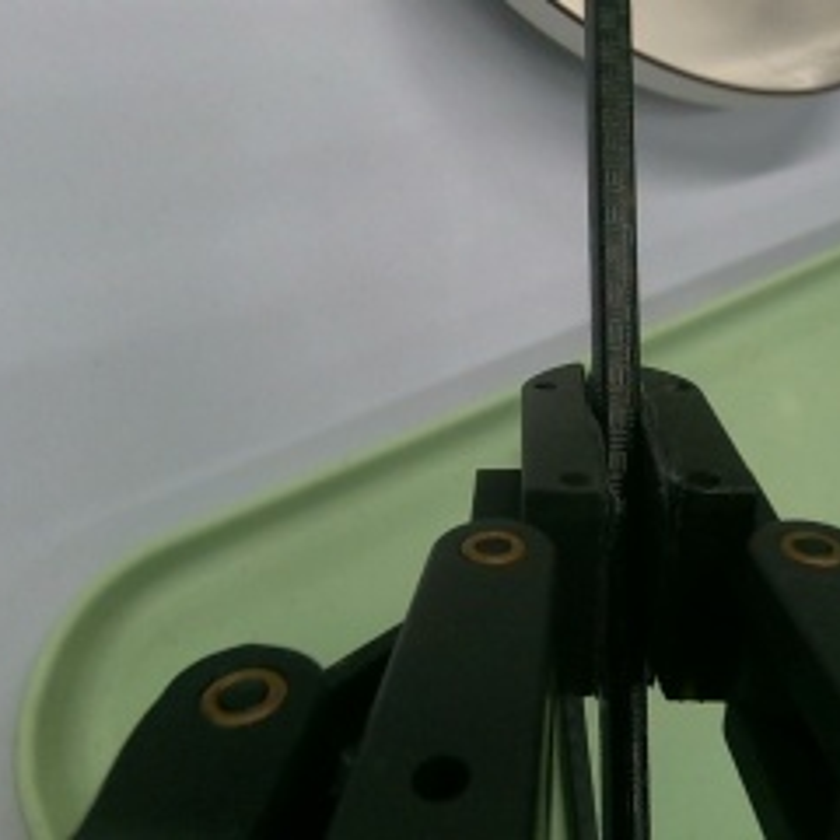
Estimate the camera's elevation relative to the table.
The camera is at 0.167 m.
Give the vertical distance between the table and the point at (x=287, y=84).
It's 0.000 m up.
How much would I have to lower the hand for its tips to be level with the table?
The tips are 0.070 m up.
